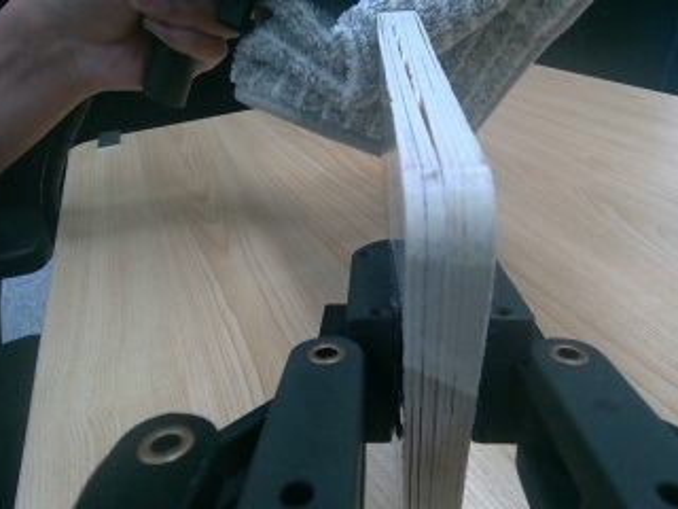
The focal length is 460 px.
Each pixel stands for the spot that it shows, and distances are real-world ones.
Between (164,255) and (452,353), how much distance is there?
268 mm

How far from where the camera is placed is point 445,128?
65 millimetres

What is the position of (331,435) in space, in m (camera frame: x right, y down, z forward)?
(-0.001, 0.022, 0.056)

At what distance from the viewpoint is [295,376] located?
0.225ft

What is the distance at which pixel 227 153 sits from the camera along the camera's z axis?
44.7 centimetres

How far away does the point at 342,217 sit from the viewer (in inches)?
12.40

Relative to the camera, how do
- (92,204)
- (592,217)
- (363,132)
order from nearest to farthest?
(363,132)
(592,217)
(92,204)

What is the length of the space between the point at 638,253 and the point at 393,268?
22.2 centimetres

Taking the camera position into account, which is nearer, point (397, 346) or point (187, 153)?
point (397, 346)

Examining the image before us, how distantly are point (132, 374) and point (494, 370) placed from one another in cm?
18.5

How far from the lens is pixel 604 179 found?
0.322m

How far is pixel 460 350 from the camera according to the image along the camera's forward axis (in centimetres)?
6.0

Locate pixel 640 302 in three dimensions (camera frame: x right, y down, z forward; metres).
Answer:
(0.147, 0.023, 0.211)

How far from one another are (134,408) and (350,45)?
0.183m

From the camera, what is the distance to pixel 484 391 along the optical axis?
0.076 metres

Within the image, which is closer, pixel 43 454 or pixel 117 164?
pixel 43 454

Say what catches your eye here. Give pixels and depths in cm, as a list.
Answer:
- page block (441, 287): 5.6 cm

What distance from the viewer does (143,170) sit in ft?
1.412
